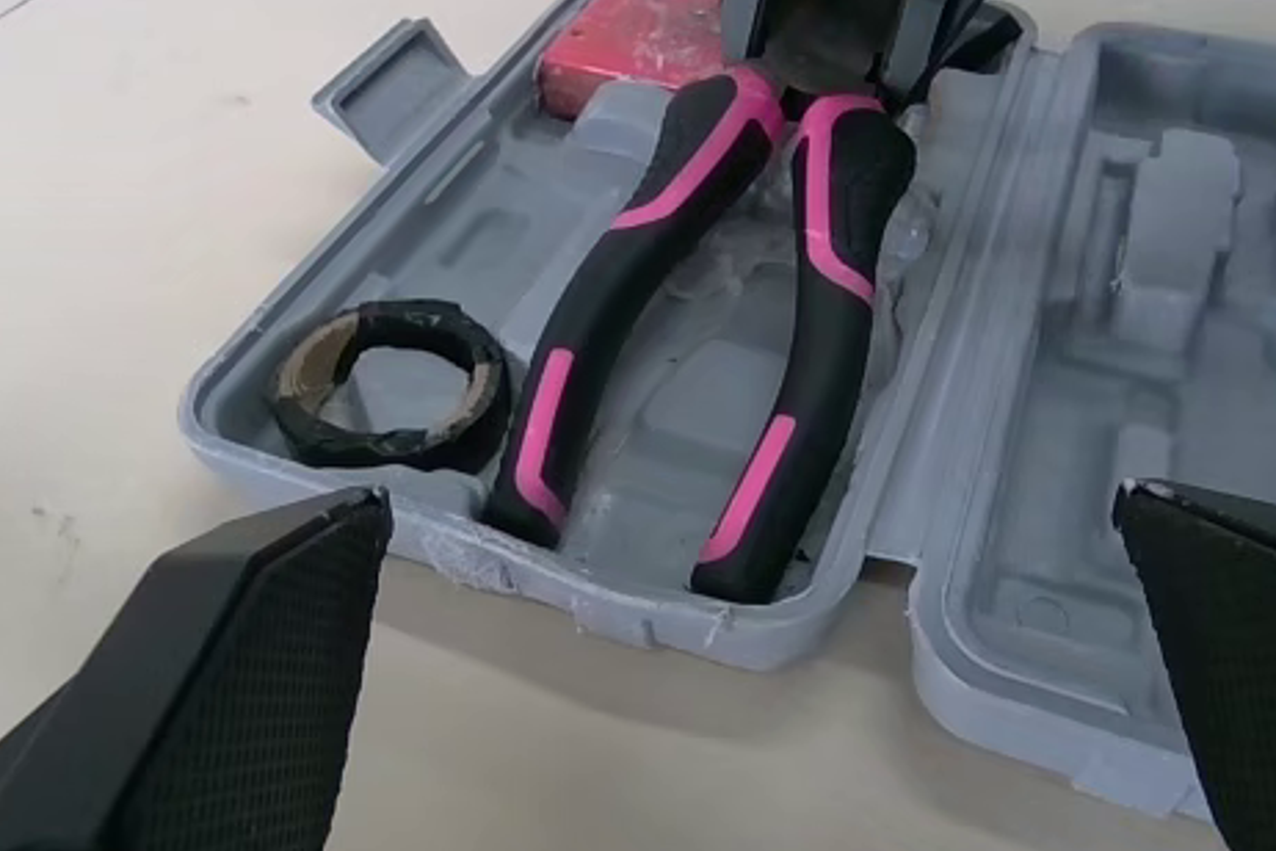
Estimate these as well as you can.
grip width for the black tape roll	4.2 centimeters
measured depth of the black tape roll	20.4 centimeters
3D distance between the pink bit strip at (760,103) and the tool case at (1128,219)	7.9 centimeters
